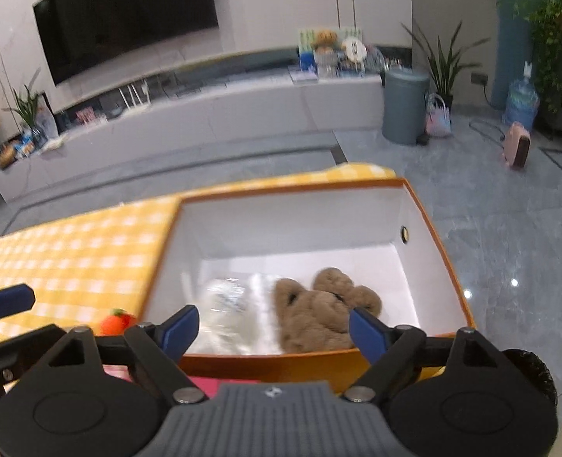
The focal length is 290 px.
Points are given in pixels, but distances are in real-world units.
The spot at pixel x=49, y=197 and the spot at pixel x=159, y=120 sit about 105.0cm from each other.
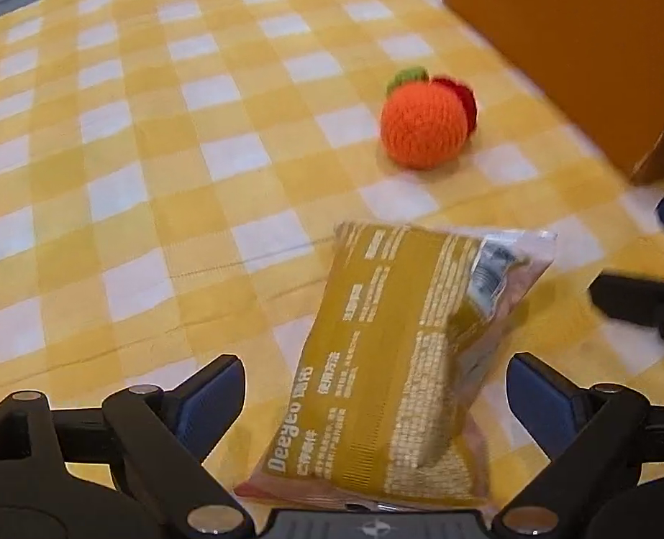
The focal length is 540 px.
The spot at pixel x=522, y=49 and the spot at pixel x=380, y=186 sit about 14.6cm from each other.
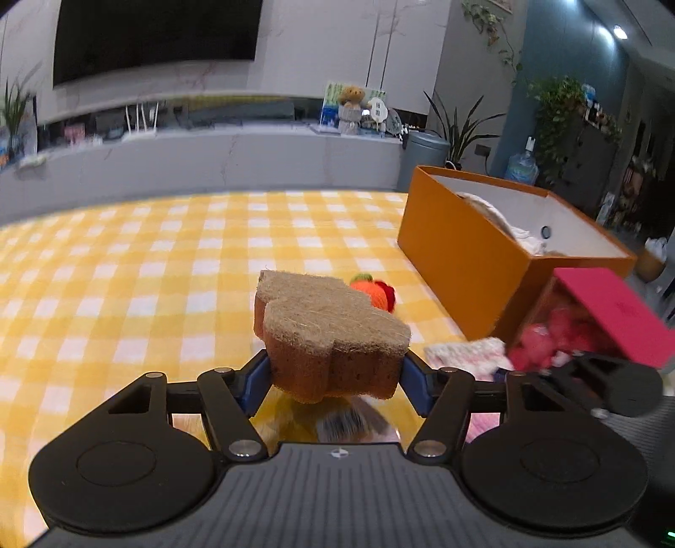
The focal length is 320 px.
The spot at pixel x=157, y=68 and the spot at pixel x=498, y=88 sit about 228.3cm from each other.
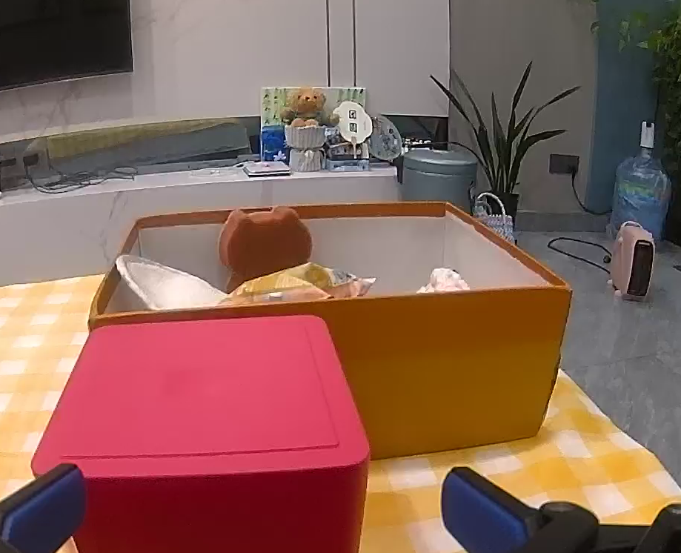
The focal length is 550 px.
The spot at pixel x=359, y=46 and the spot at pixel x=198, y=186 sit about 79.7cm from each other.
